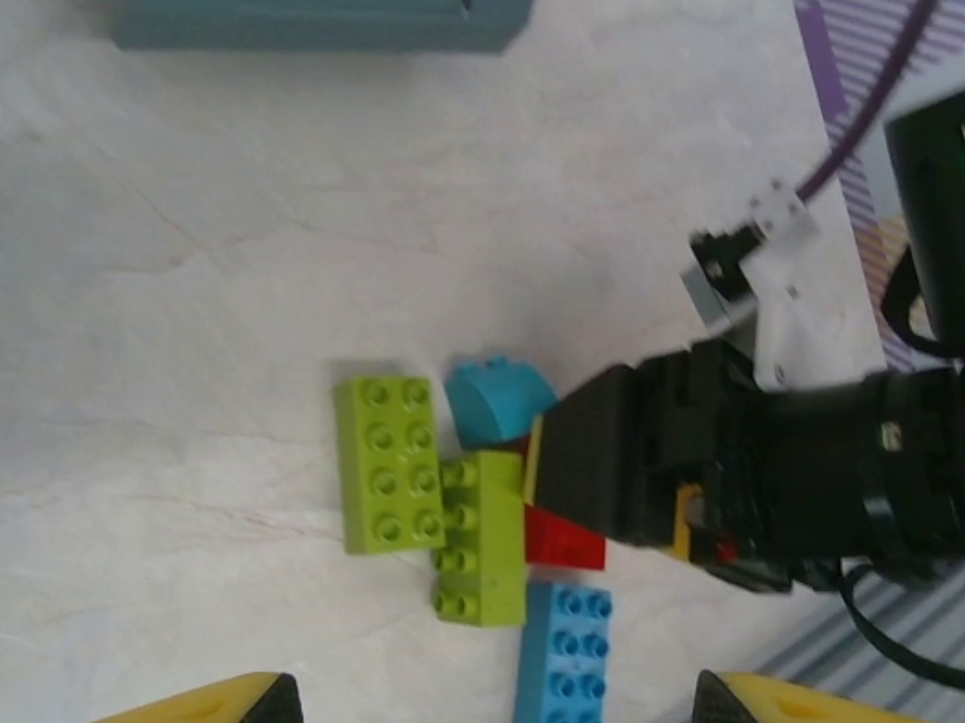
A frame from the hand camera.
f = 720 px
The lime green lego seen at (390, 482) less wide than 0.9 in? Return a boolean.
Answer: False
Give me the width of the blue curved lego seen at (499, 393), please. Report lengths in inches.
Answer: 1.6 in
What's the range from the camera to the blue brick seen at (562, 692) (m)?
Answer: 0.281 m
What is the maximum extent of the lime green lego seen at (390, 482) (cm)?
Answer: 6.1 cm
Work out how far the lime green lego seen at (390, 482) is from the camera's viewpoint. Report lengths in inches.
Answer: 10.0 in
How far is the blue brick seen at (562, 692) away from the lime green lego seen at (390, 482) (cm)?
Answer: 10.9 cm
